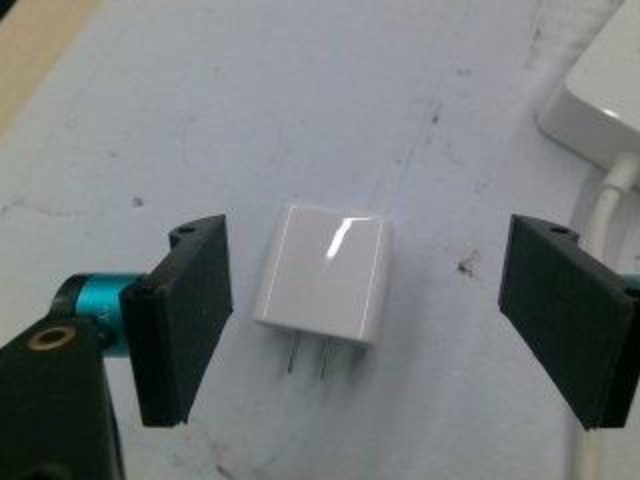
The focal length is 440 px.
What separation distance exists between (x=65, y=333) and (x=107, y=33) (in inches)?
9.51

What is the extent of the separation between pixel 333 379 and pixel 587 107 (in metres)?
0.153

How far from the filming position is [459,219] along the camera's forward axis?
195mm

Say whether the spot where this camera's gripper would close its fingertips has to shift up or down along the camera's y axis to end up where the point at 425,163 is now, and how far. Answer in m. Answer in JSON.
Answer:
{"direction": "up", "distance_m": 0.044}

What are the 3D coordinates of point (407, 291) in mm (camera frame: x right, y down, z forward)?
(38, 22, 187)

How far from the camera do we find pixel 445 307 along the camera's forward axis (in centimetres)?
18.3

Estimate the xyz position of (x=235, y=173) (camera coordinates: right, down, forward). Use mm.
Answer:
(-42, -33, 214)

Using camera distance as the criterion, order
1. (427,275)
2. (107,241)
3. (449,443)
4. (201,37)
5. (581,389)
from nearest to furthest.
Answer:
(581,389)
(449,443)
(427,275)
(107,241)
(201,37)

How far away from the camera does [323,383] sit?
17.8cm

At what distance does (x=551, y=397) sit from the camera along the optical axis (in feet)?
0.550

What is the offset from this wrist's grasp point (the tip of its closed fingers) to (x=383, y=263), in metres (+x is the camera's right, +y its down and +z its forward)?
(0.012, 0.001, 0.053)

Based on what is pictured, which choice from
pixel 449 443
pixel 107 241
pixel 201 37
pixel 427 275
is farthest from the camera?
pixel 201 37

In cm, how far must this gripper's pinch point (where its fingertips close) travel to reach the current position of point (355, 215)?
6.1

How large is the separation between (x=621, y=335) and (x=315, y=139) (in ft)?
0.550

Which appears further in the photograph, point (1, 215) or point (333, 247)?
point (1, 215)

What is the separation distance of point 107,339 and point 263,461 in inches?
4.56

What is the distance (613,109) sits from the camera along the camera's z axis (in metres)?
0.172

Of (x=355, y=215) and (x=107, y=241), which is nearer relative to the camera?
(x=355, y=215)

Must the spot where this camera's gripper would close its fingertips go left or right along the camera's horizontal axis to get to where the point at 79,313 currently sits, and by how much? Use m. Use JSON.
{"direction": "left", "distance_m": 0.056}

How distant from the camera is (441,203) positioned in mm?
198

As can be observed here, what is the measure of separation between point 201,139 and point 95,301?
156 mm

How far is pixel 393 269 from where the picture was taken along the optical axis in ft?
0.626

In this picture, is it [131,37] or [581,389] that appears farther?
[131,37]

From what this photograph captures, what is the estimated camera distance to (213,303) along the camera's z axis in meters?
0.102

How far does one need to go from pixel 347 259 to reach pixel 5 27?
283 mm

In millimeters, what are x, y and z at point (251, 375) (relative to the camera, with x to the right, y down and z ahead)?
(-29, 57, 182)

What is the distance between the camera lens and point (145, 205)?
21.4 cm
